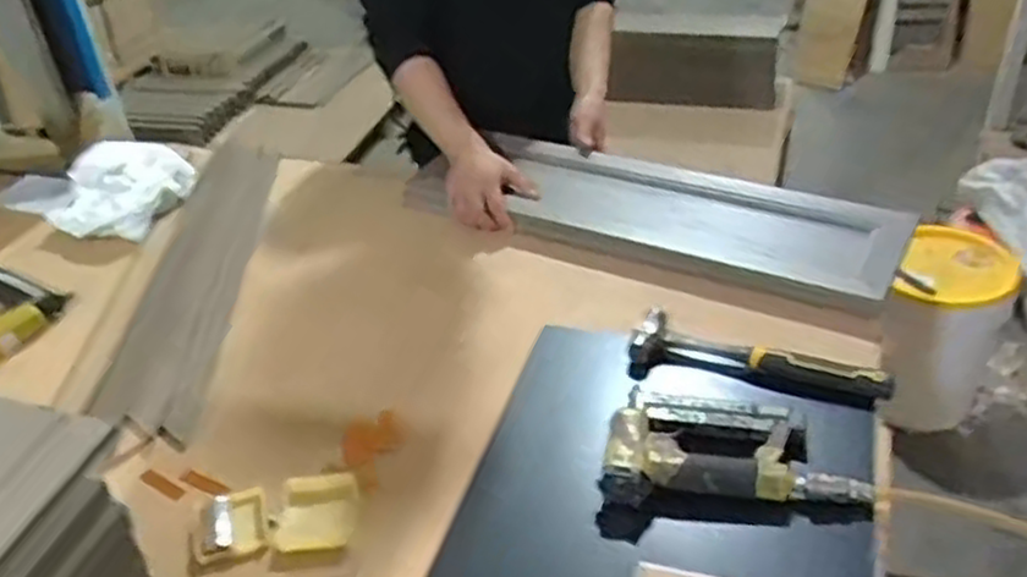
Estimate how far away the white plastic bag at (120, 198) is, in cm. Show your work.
Opposite edges: (44, 215), (196, 171)
True size: about 24.0 cm
Apparent size = sqrt((196 - 44)^2 + (215 - 171)^2) = 158 px
Focal length: about 890 px
Distance from the camera = focal length * true size / apparent size = 890 * 24.0 / 158 = 135.2 cm
